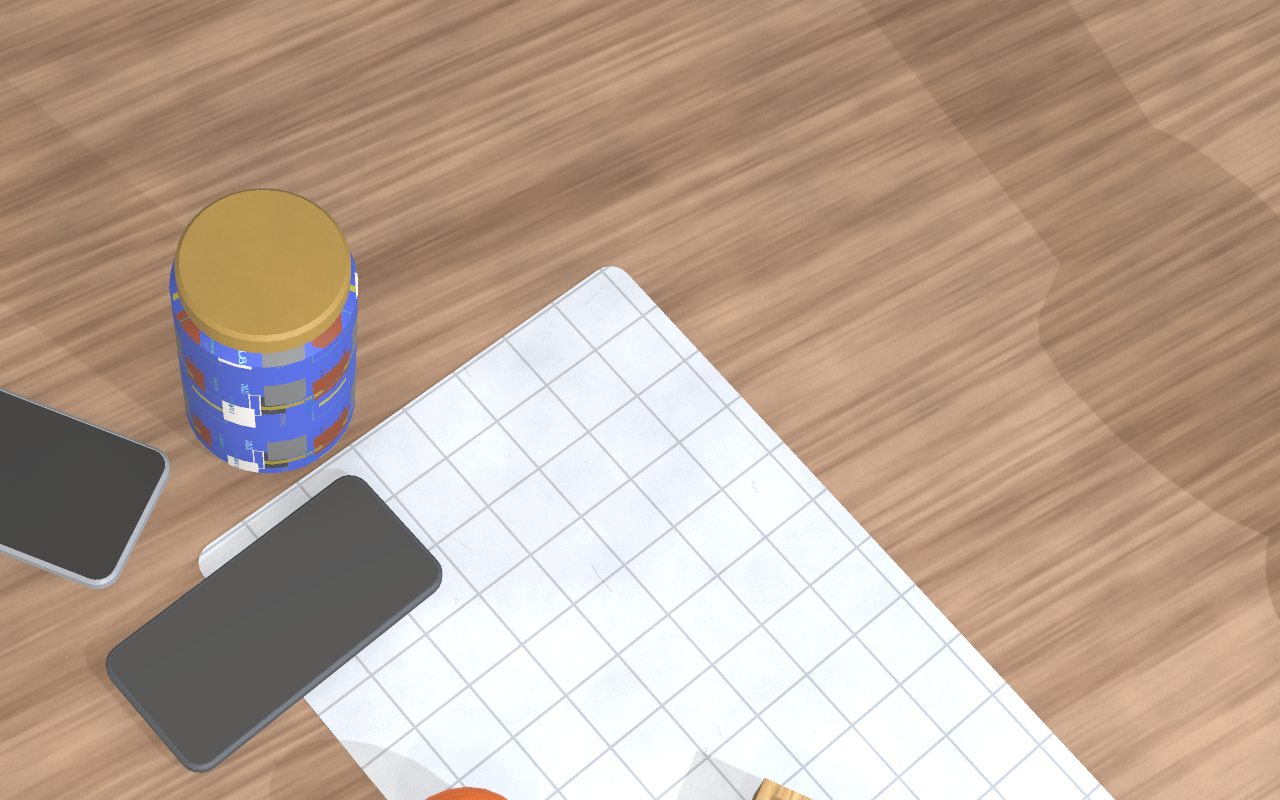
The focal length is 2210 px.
larger camera distance the jar at 266,329 or the spot at 641,0: spot at 641,0
camera-to-phone at 273,623 distance (centimetres): 101.1
the spot at 167,308 observed depth (centimetres): 108.2
lens-to-spot at 98,437 distance (centimetres): 104.0
the phone at 273,623 → the spot at 76,519 length (centimetres): 10.4
